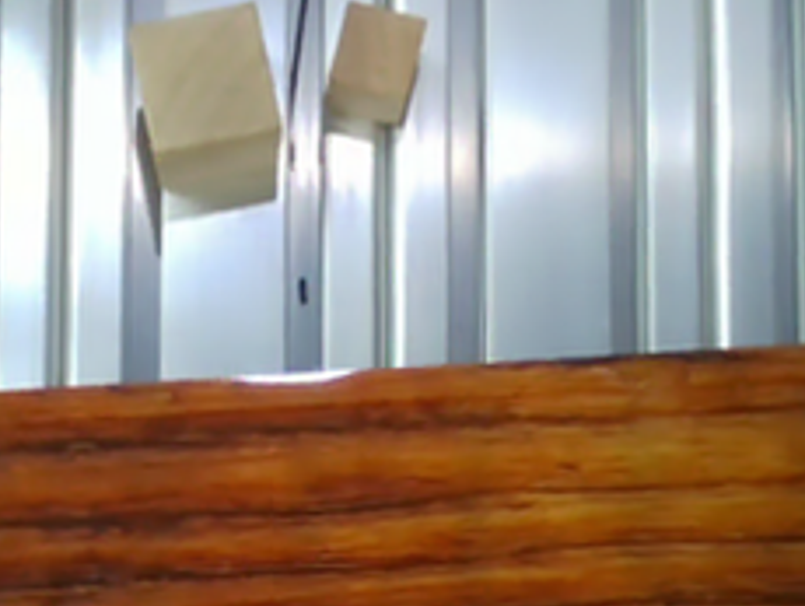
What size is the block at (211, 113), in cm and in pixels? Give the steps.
True size: about 4.7 cm
Opposite edges: (191, 14), (230, 207)
Size in the image = sqrt((230 - 191)^2 + (207 - 14)^2) = 197 px
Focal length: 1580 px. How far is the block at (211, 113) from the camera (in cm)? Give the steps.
Depth = focal length * true size / size in the image = 1580 * 4.7 / 197 = 37.7 cm
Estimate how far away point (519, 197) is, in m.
0.391
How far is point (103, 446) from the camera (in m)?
0.382
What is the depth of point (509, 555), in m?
0.381
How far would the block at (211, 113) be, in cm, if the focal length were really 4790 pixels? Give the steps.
Depth = focal length * true size / size in the image = 4790 * 4.7 / 197 = 114.3 cm
